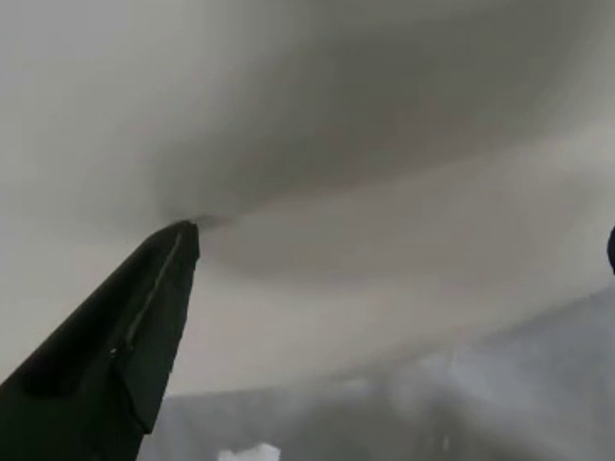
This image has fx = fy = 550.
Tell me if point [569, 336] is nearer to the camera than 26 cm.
No
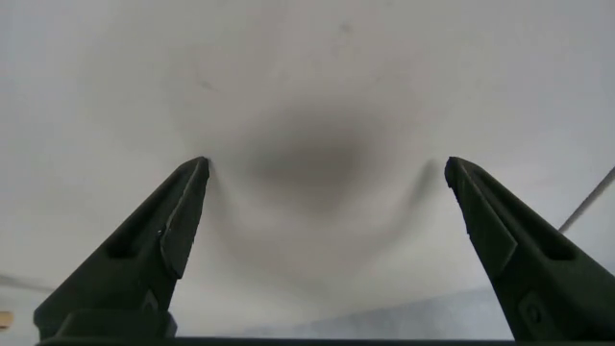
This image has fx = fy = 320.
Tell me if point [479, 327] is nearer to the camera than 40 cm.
No
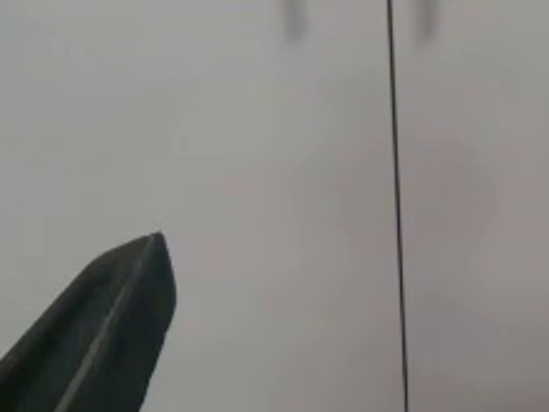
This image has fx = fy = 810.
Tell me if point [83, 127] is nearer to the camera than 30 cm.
No
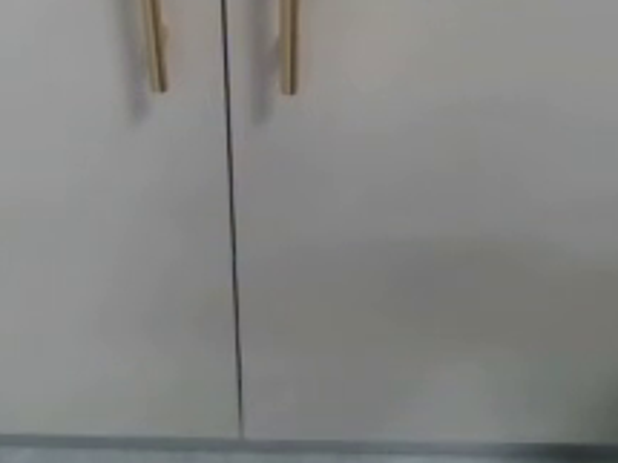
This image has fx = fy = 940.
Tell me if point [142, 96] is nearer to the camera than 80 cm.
Yes
